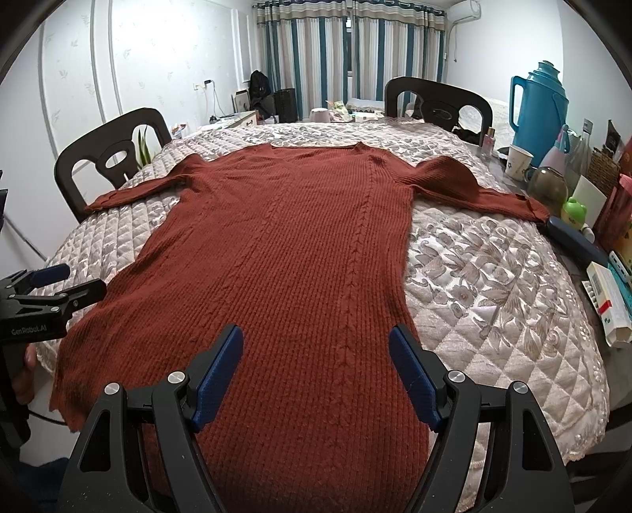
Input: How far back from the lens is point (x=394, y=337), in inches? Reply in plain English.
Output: It's about 4.2 inches away.
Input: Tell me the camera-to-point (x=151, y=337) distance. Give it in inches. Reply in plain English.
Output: 6.0 inches, roughly.
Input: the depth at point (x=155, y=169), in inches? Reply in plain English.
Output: It's 18.7 inches away.
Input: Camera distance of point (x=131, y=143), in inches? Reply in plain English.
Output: Point (x=131, y=143) sits about 19.0 inches away.
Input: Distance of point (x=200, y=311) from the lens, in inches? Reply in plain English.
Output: Approximately 6.9 inches.
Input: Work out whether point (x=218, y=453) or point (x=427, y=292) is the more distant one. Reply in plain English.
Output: My answer is point (x=427, y=292).
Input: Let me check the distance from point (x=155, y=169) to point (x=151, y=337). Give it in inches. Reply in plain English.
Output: Just about 20.1 inches.
